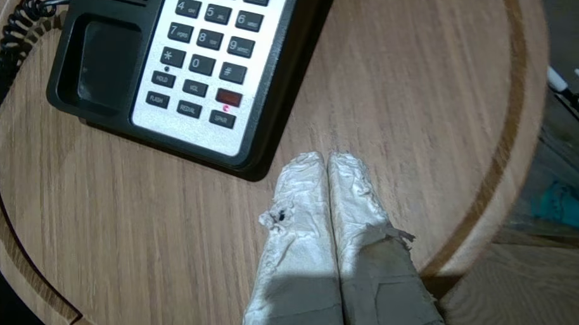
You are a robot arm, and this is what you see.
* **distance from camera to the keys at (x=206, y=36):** 24.4cm.
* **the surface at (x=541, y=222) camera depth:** 61.7cm.
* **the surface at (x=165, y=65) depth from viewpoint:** 25.2cm.
